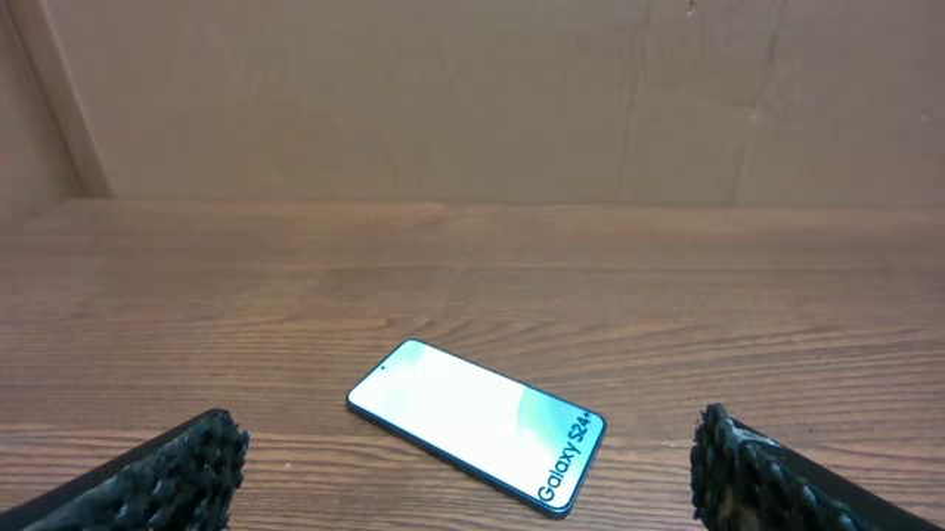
Report the depth value at the phone.
Estimated at 29.6cm.
How big is the phone along its longest side?
My estimate is 15.7cm.
